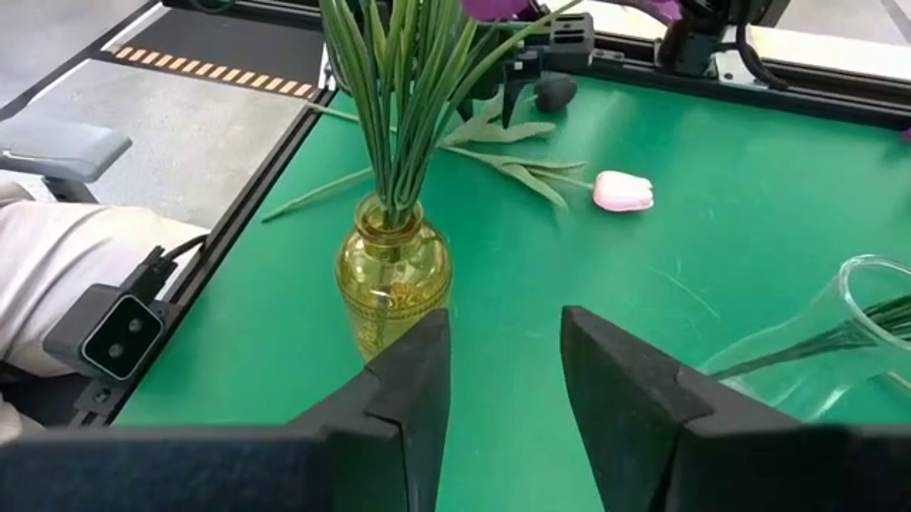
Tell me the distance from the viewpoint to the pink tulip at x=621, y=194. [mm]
408 mm.
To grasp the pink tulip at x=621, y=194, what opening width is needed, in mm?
33 mm.
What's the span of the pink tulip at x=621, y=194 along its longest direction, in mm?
50 mm.
